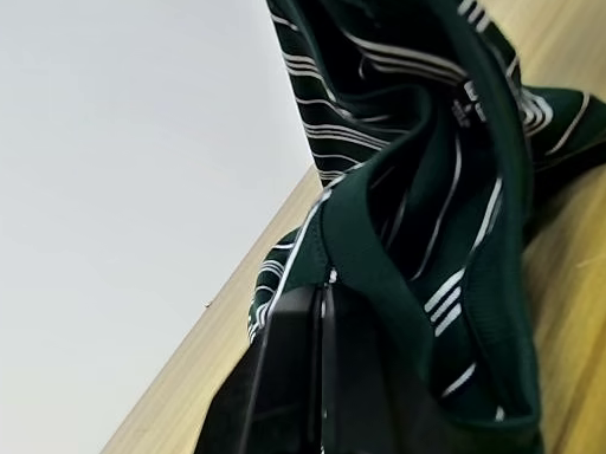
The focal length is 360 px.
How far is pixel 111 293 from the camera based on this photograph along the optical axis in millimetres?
564

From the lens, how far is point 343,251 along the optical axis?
101mm

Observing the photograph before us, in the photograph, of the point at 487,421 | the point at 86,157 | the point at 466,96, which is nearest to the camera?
the point at 487,421

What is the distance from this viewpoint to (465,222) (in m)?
0.121

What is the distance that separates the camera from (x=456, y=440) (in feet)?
0.263

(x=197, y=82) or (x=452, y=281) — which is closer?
(x=452, y=281)

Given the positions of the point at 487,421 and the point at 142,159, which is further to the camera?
the point at 142,159

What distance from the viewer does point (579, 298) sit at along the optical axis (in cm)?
10.3

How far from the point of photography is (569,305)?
0.103 metres

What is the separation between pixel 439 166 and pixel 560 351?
68 mm

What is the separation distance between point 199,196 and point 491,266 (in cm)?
53.4

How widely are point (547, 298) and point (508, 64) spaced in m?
0.070

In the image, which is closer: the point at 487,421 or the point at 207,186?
the point at 487,421

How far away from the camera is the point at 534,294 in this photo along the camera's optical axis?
112mm

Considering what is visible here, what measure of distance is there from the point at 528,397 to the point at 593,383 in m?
0.017

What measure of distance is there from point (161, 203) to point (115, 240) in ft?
0.291

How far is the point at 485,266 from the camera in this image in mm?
105

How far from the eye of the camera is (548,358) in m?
0.093

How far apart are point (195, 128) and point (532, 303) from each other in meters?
0.548

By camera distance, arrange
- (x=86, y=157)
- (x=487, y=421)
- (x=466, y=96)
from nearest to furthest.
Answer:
1. (x=487, y=421)
2. (x=466, y=96)
3. (x=86, y=157)

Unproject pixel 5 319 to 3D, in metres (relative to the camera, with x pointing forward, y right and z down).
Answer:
(0.523, -0.434, 0.136)

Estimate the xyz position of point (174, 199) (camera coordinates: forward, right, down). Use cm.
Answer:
(58.0, -20.4, -4.3)

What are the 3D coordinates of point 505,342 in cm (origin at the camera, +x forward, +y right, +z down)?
(9.3, 5.5, 3.1)
